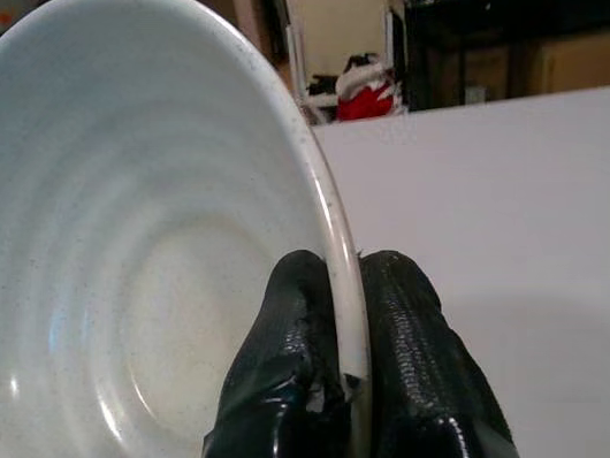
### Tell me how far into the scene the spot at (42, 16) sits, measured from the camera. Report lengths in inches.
approximately 4.4 in

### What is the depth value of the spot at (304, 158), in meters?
approximately 0.072 m

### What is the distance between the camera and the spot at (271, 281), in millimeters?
approximately 78 mm

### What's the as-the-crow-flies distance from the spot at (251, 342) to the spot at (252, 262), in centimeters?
approximately 5.7 cm

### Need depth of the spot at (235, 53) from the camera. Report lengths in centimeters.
approximately 7.9 cm

